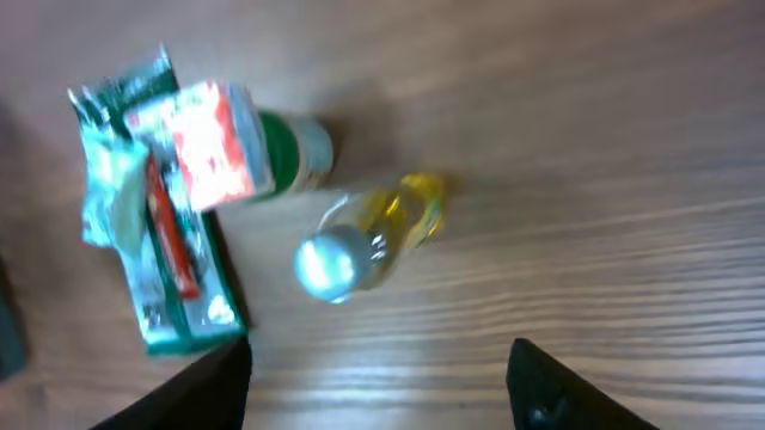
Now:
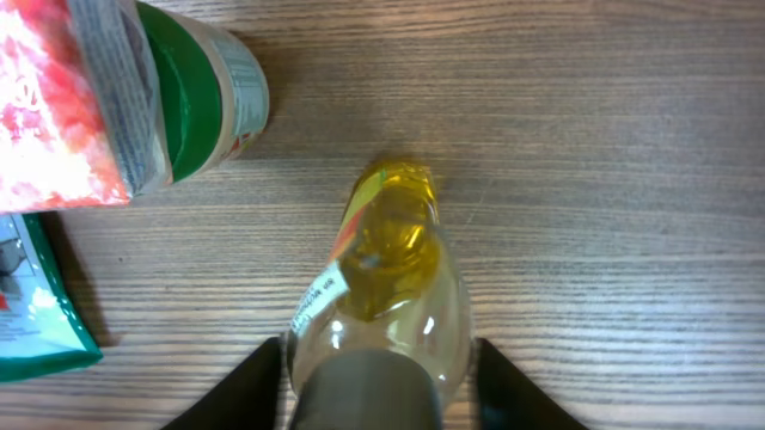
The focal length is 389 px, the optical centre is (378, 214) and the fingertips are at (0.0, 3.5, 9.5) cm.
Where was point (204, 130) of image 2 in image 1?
[289, 165]
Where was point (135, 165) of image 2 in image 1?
[256, 175]
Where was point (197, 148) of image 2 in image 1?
[286, 175]
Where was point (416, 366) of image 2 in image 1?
[360, 231]
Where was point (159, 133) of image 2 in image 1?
[267, 161]
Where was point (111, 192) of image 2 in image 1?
[247, 189]
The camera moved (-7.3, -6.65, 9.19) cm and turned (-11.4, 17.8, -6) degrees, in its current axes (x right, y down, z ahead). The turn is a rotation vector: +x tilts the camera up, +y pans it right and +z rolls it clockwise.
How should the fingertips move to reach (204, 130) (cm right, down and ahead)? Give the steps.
Match in image 1: (289, 165)
Lens distortion: small
Corrected for the turn = (289, 165) rotated by (11.4, -17.8, 6) degrees = (149, 52)
Disparity in y = 52 − 130 = -78 px
Pixels from centre = 52 − 214 = -162 px
Depth = (focal length × move down − pixels from centre × move ahead) ÷ disparity = (389 × (-6.65) − (-162) × 9.19) ÷ (-78) = (-2586.85 − (-1488.78)) ÷ (-78) = -1098.07 ÷ (-78) = 14.1 cm
Right of the camera = (x − centre x) × depth ÷ focal length = (204 − 378) × 14.1 ÷ 389 = -6.3 cm
Down from the camera = (y − centre y) × depth ÷ focal length = (130 − 214) × 14.1 ÷ 389 = -3.0 cm
From the fingertips = (right, down, depth) − fingertips = (-6.3, -3.0, 14.1) − (0.0, 3.5, 9.5) = (-6.3, -6.5, 4.6) cm
Would the fingertips close on that exact spot? no
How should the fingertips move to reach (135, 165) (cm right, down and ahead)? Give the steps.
Match in image 1: (256, 175)
Lens distortion: small
Corrected for the turn = (256, 175) rotated by (11.4, -17.8, 6) degrees = (103, 57)
Disparity in y = 57 − 165 = -108 px
Pixels from centre = 57 − 214 = -157 px
Depth = (focal length × move down − pixels from centre × move ahead) ÷ disparity = (389 × (-6.65) − (-157) × 9.19) ÷ (-108) = (-2586.85 − (-1442.83)) ÷ (-108) = -1144.02 ÷ (-108) = 10.6 cm
Right of the camera = (x − centre x) × depth ÷ focal length = (135 − 378) × 10.6 ÷ 389 = -6.6 cm
Down from the camera = (y − centre y) × depth ÷ focal length = (165 − 214) × 10.6 ÷ 389 = -1.3 cm
From the fingertips = (right, down, depth) − fingertips = (-6.6, -1.3, 10.6) − (0.0, 3.5, 9.5) = (-6.6, -4.8, 1.1) cm
Would the fingertips close on that exact spot? no
